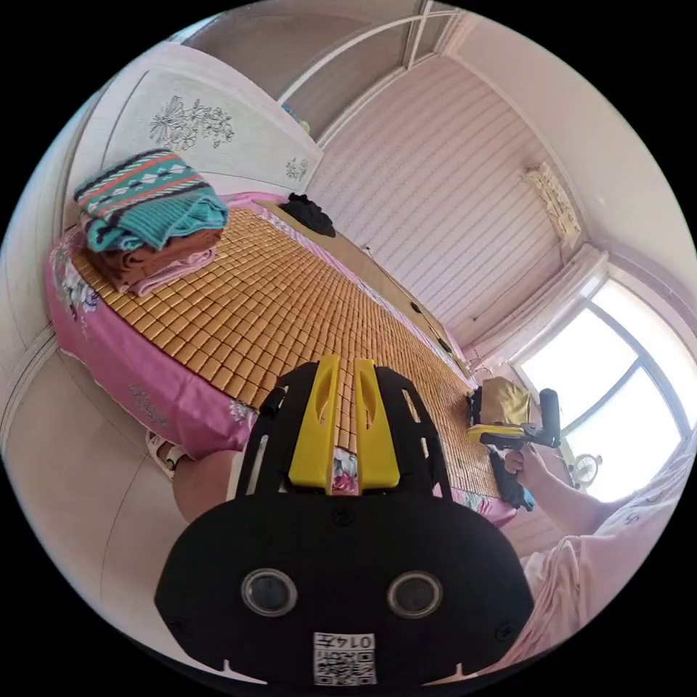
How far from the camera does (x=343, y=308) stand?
0.809 metres

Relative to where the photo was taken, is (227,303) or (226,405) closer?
(226,405)

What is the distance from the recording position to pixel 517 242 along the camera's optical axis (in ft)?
5.681

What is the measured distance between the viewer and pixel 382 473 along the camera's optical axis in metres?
0.063

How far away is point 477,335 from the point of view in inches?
99.92

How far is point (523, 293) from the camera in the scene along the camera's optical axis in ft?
6.824

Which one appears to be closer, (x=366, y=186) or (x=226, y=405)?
(x=226, y=405)

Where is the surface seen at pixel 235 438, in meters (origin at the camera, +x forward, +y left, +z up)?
(0.302, 0.199, -0.140)

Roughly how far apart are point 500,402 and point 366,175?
7.630 ft

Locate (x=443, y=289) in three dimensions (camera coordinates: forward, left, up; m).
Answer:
(2.277, -1.109, 0.806)

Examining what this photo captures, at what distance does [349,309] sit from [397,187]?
183.2 centimetres

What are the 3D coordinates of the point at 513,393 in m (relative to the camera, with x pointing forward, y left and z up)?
(0.919, -0.896, -0.210)

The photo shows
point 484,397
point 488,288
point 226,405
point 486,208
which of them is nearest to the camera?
point 226,405

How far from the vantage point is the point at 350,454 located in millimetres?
389

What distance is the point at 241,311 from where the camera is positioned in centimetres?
43.6

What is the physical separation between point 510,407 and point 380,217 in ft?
6.920

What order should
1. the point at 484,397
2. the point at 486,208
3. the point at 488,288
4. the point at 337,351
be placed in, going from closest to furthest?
the point at 337,351, the point at 484,397, the point at 486,208, the point at 488,288

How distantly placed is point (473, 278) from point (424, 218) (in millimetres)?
923

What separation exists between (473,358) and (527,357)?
29.49 inches

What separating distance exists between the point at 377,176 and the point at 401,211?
18.19 inches

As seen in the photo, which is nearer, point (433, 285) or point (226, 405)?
point (226, 405)

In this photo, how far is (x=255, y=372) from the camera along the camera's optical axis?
1.223 feet

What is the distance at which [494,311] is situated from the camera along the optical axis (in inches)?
90.83
